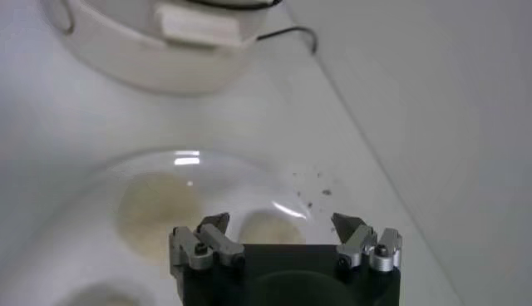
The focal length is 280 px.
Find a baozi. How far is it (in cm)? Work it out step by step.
Position in the image: (268, 229)
Edge pixels: (241, 227), (296, 227)
Size in the image = 296 - 241 = 55 px
True size ≈ 7.0 cm
Distance from the camera = focal length · true size / size in the image = 280 · 7.0 / 55 = 35.6 cm
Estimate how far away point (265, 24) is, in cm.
58.7
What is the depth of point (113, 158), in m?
0.303
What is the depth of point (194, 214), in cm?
30.2
